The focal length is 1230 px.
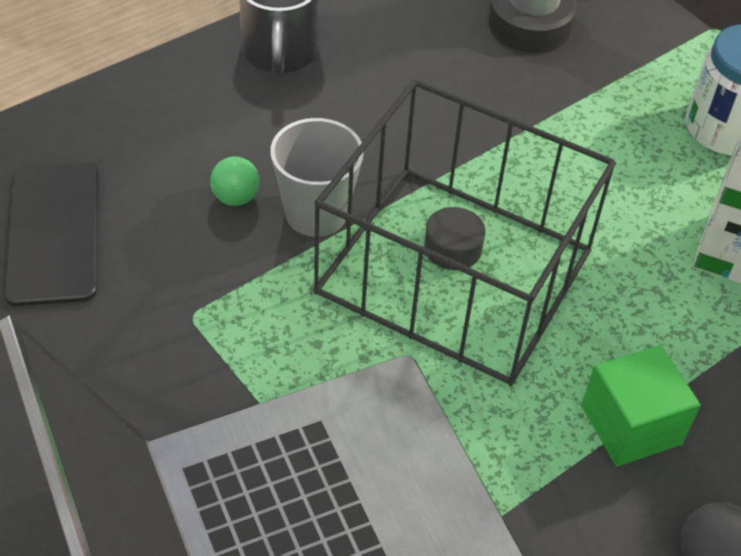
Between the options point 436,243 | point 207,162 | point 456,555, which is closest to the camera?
point 456,555

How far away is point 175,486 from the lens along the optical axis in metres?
0.903

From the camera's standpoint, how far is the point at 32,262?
40.70 inches

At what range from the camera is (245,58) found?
121.5 centimetres

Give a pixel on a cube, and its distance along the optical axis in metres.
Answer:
[639,405], 0.910 metres

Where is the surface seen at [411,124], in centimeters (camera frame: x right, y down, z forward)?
(3.5, -13.4, 107.8)

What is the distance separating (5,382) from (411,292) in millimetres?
336

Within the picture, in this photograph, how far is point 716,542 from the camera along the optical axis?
85.1 centimetres

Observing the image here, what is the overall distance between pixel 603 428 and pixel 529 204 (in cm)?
24.8

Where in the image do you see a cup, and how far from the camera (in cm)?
(314, 162), 108.5 cm

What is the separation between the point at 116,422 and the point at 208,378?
0.127 meters

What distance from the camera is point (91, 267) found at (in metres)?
1.033

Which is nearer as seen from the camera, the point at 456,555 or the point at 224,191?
the point at 456,555

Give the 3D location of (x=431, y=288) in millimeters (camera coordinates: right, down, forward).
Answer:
(51, 9, 1045)

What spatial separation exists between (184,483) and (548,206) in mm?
392

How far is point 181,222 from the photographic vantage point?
1.080m

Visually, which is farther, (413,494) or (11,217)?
(11,217)

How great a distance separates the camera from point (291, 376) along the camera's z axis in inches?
38.70

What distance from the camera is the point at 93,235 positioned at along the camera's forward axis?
41.57 inches
